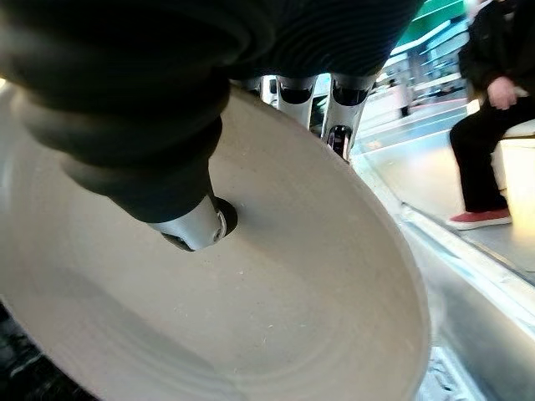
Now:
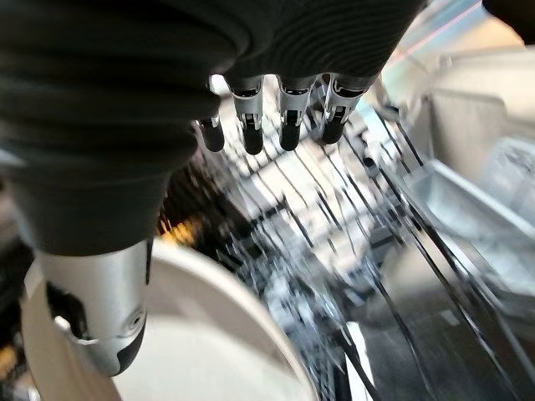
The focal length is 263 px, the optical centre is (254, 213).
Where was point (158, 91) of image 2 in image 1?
on the gripper
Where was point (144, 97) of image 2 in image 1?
on the gripper
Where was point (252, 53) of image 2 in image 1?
on the gripper
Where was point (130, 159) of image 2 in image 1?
on the gripper
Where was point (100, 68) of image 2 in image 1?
on the gripper
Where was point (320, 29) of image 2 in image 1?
on the gripper
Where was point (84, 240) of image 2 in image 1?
on the gripper
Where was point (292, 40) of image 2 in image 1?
on the gripper
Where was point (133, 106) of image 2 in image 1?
on the gripper
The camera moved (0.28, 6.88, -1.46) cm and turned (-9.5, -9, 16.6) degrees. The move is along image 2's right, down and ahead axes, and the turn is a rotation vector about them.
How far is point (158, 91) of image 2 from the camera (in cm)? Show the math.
Same point in image 1: it moves with the camera, so can't triangulate
Estimated depth: about 4.9 cm
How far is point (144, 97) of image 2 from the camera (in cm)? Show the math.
Same point in image 1: it moves with the camera, so can't triangulate
Estimated depth: about 4.8 cm
